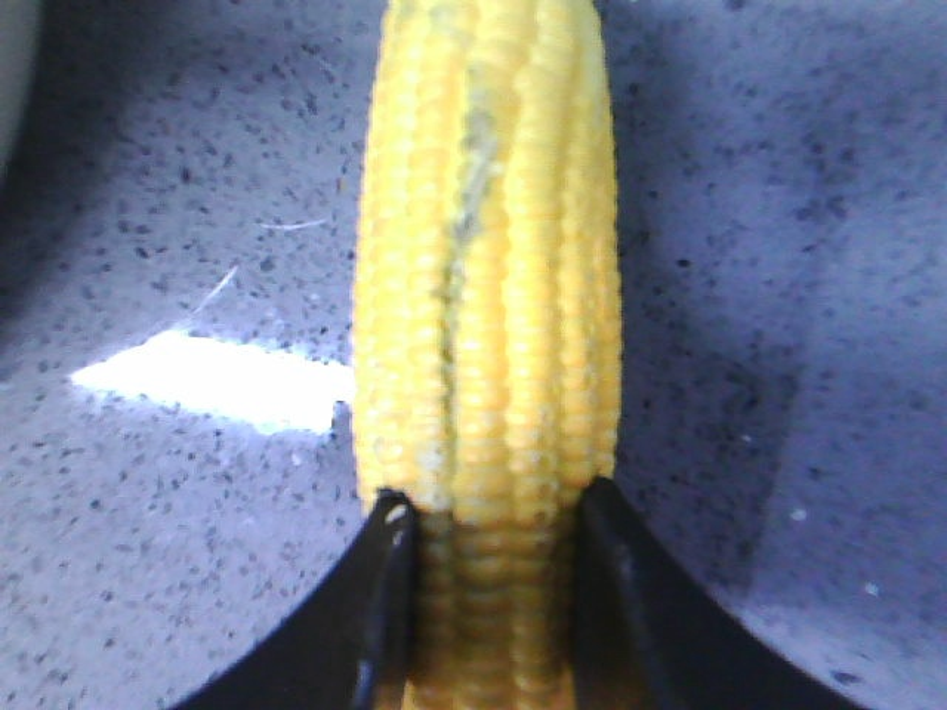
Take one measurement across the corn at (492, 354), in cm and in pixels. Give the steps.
Actual size: about 4.3 cm
Edges: (352, 354), (619, 354)
Apparent size = 619 - 352 = 267 px
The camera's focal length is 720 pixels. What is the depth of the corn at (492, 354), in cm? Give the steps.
Depth = focal length * actual size / apparent size = 720 * 4.3 / 267 = 11.6 cm
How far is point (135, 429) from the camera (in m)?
0.168
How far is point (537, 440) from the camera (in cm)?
10.6
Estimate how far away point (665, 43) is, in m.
0.157
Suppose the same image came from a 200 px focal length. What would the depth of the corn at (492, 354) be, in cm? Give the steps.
Depth = focal length * actual size / apparent size = 200 * 4.3 / 267 = 3.2 cm
